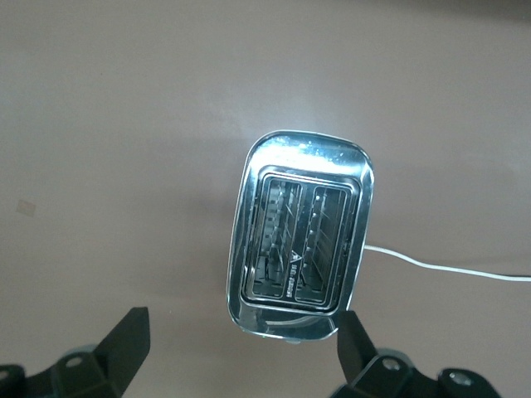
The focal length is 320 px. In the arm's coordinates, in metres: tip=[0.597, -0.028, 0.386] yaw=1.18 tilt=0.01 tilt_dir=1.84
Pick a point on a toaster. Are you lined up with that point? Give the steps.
Toaster: pixel (299, 249)
Going straight down, the gripper lands at: (254, 232)
Error right in the picture ≈ 0.052 m
Error up in the picture ≈ -0.021 m
Picture right, in the arm's axes = (cos(yaw), sin(yaw)) = (cos(1.18), sin(1.18)) = (0.381, 0.925)
Picture up, in the arm's axes = (-sin(yaw), cos(yaw)) = (-0.925, 0.381)
Move = error right × picture right + error up × picture up = 0.052 × (0.381, 0.925) + (-0.021) × (-0.925, 0.381) = (0.039, 0.040) m
New position = tip + move = (0.597, -0.028) + (0.039, 0.040) = (0.636, 0.012) m
Distance to move = √(0.039² + 0.040²) = 0.056 m
Lined up (within 0.02 m)? 0.056 ≥ 0.02, so no
